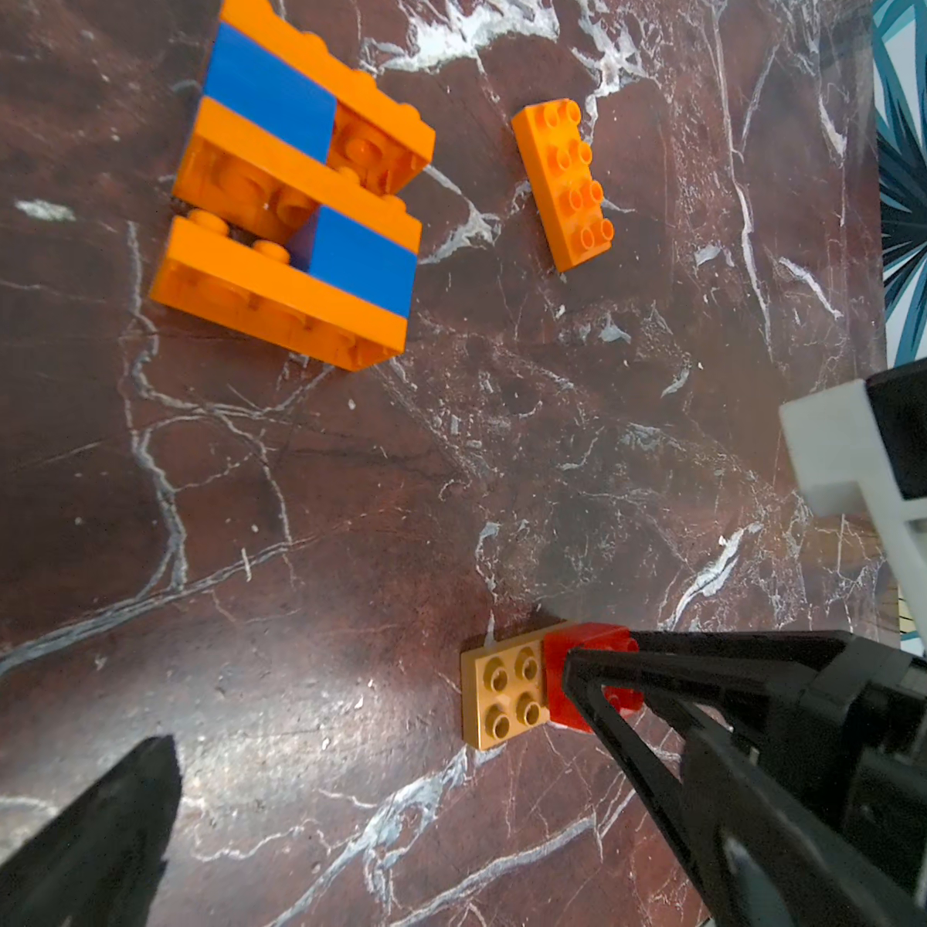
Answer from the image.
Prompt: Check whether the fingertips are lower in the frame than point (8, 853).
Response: no

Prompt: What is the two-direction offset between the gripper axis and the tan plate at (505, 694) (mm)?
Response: right: 30 mm / down: 76 mm

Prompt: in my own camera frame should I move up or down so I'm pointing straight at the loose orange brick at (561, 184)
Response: up

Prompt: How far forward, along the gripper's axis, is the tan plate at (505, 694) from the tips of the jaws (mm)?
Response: 77 mm

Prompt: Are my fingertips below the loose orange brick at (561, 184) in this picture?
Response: yes

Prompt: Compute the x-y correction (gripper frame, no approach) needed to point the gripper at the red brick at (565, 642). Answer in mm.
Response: right: 55 mm / down: 64 mm

